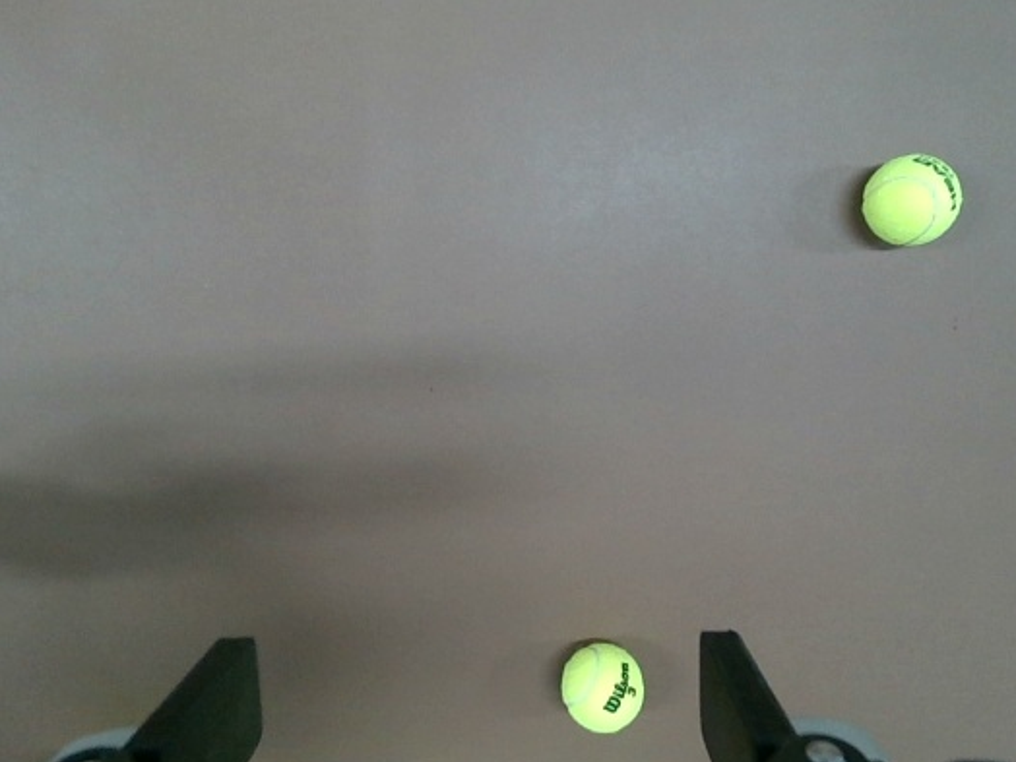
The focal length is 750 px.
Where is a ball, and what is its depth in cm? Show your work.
Pixel: (910, 198)
Opposite edges: (913, 154), (913, 245)
Span in pixels = 245 − 154 = 91 px
Real span ≈ 6.6 cm
Distance from the camera = focal length × real span / span in pixels = 750 × 6.6 / 91 = 54.4 cm
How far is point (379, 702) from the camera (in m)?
0.66
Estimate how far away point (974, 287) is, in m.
0.60
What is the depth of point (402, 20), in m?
0.56
